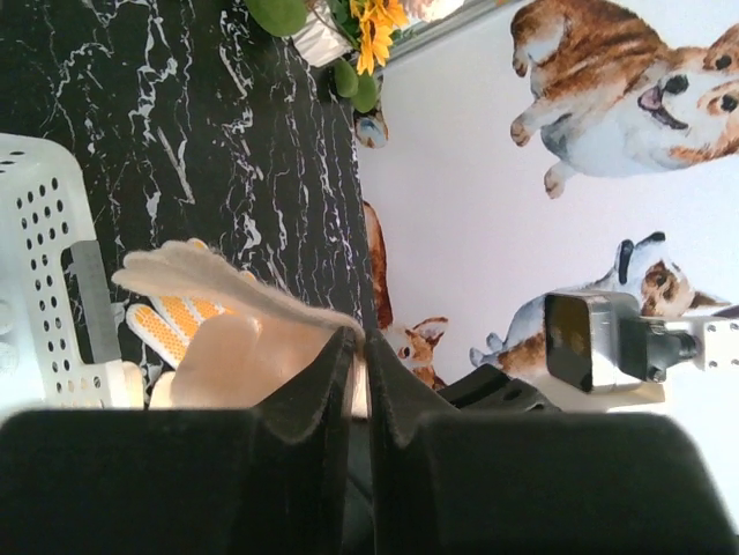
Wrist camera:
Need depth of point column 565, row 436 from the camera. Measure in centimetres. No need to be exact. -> 3 cm.
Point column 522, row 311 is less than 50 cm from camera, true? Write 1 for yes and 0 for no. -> 0
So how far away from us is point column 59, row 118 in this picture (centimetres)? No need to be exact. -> 37 cm.
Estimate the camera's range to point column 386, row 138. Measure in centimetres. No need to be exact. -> 83 cm.
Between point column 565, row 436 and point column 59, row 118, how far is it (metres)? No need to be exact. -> 0.45 m.
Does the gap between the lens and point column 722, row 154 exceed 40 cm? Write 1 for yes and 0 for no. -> 1
